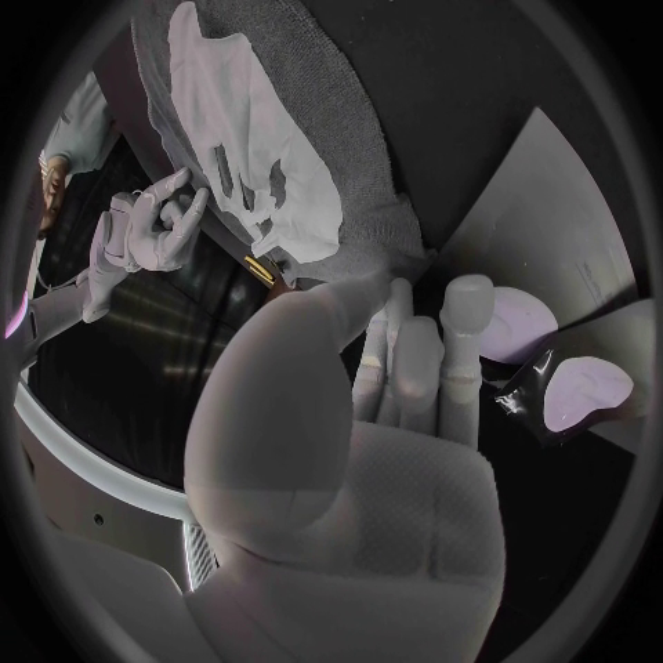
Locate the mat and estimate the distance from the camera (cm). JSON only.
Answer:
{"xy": [363, 206], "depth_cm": 9.9}

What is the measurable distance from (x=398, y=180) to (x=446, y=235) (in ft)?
0.113

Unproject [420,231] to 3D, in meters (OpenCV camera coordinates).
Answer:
(0.048, -0.045, 0.091)

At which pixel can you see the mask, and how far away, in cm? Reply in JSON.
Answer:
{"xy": [241, 145], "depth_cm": 9.9}

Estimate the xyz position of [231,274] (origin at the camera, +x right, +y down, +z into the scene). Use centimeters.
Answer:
(-64.2, -30.1, 105.0)

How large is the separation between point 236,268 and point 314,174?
1163mm

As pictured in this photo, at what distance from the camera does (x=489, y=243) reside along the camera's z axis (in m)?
0.065

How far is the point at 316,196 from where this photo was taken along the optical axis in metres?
0.113

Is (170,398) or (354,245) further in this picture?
(170,398)

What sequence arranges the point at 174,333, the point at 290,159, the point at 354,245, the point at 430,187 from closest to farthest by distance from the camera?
the point at 430,187
the point at 290,159
the point at 354,245
the point at 174,333

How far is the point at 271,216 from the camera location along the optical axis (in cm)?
16.1

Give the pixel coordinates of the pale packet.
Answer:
(551, 187)

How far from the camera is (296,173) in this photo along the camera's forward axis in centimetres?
10.3

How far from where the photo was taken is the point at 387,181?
77 millimetres

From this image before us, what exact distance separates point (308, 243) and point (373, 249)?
6.7cm

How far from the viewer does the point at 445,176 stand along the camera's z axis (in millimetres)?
60

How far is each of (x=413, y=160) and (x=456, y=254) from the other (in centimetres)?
4.5

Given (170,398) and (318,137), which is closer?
(318,137)

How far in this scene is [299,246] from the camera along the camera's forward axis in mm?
179

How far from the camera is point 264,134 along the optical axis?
0.085 m
